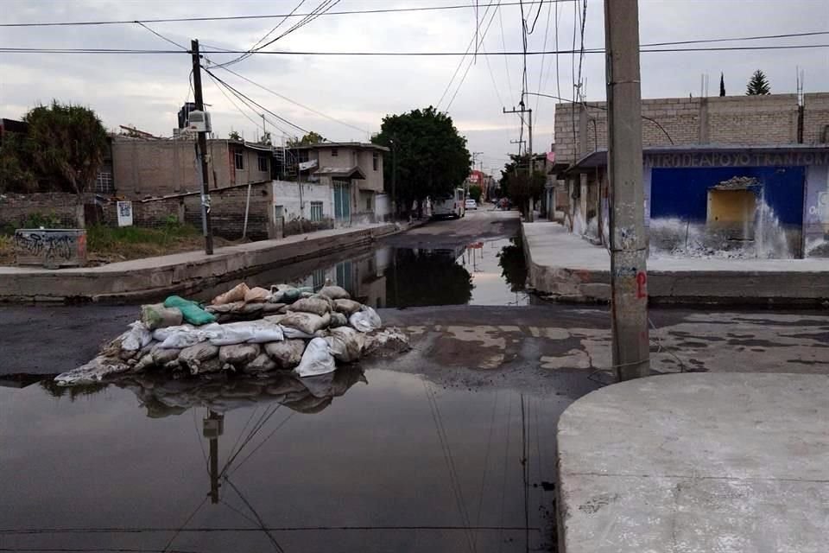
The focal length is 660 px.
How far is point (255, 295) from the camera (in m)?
9.305
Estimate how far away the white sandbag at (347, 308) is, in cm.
904.7
